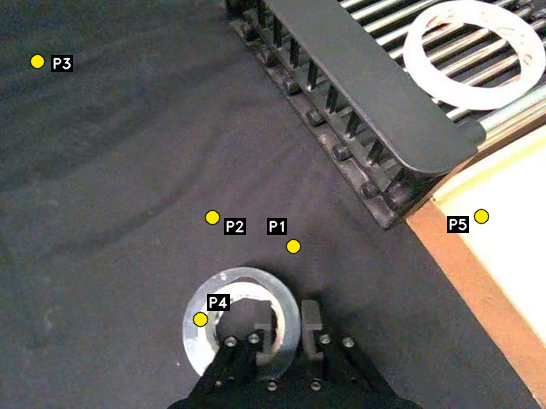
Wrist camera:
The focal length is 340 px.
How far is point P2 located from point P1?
2.2 in
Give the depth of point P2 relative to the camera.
8.5 in
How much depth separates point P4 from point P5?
1.5 in
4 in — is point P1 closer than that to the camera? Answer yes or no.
no
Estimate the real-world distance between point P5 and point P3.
13.8 in
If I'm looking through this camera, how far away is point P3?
10.5 in
